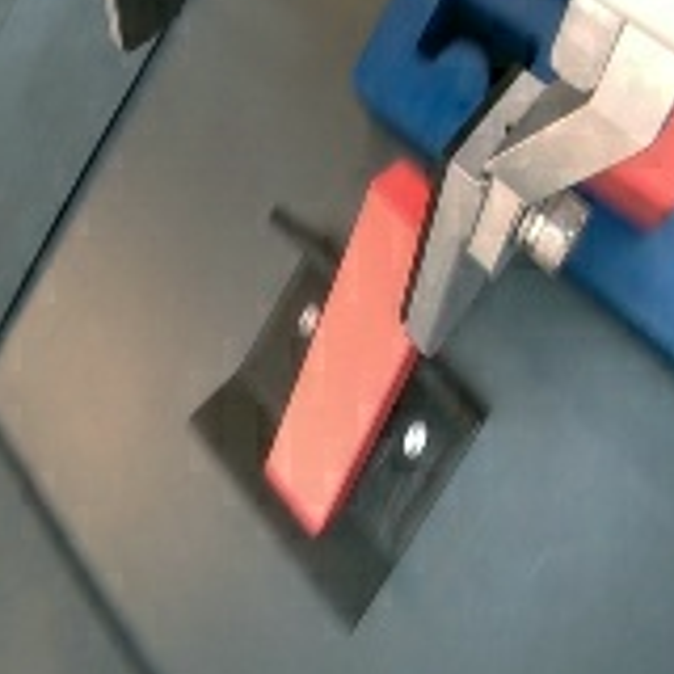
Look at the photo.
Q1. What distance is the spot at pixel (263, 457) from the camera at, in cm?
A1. Around 36.6 cm.

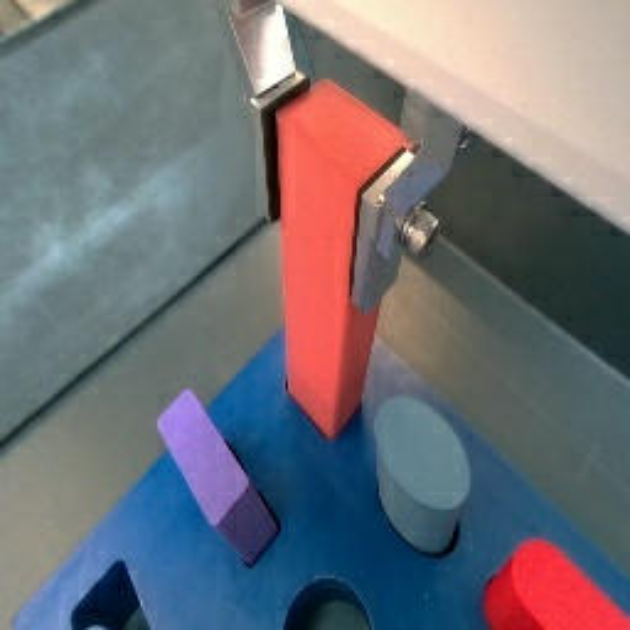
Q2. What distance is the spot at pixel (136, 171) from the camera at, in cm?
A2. Around 35.0 cm.

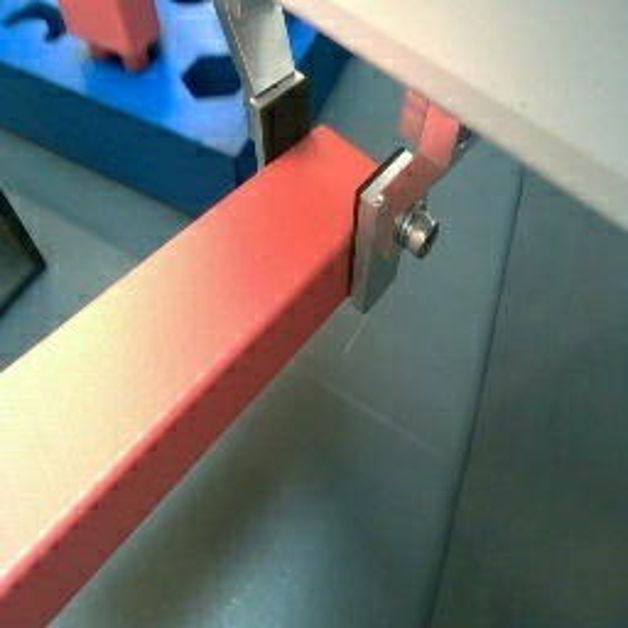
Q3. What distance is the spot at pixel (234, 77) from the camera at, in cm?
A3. Around 25.8 cm.

